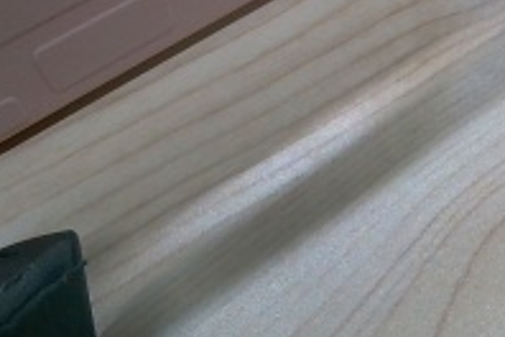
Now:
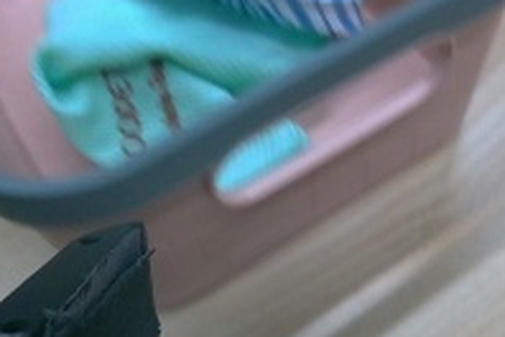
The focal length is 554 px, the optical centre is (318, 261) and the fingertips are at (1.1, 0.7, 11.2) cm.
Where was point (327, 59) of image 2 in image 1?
out of view
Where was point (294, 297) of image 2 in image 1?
[184, 146]
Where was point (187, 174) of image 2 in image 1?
out of view
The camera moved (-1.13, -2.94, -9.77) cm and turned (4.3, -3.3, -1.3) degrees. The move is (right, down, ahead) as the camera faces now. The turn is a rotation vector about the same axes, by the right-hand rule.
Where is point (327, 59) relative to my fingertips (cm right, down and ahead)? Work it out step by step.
Same point in image 1: out of view, so can't triangulate
Estimated depth ≈ 14.5 cm
Right of the camera = (x - centre x) · depth / focal length = (327 - 318) · 14.5 / 554 = 0.2 cm
Down from the camera = (y - centre y) · depth / focal length = (59 - 261) · 14.5 / 554 = -5.3 cm
Offset = (right, down, depth) - fingertips = (0.2, -5.3, 14.5) - (1.1, 0.7, 11.2) = (-0.9, -6.0, 3.3) cm
Between the fingers? no
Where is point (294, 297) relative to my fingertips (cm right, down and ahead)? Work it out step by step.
Same point in image 1: (184, 146)
Lens distortion: small
Corrected for the turn = (184, 146) rotated by (-4.3, 3.3, 1.3) degrees = (221, 187)
Disparity in y = 187 - 297 = -110 px
Pixels from centre = 187 - 261 = -74 px
Depth = (focal length · move down - pixels from centre · move ahead) / disparity = (554 · (-2.94) - (-74) · (-9.77)) / (-110) = (-1628.76 - 722.98) / (-110) = -2351.74 / (-110) = 21.4 cm
Right of the camera = (x - centre x) · depth / focal length = (294 - 318) · 21.4 / 554 = -0.9 cm
Down from the camera = (y - centre y) · depth / focal length = (297 - 261) · 21.4 / 554 = 1.4 cm
Offset = (right, down, depth) - fingertips = (-0.9, 1.4, 21.4) - (1.1, 0.7, 11.2) = (-2.0, 0.7, 10.2) cm
Between the fingers? no
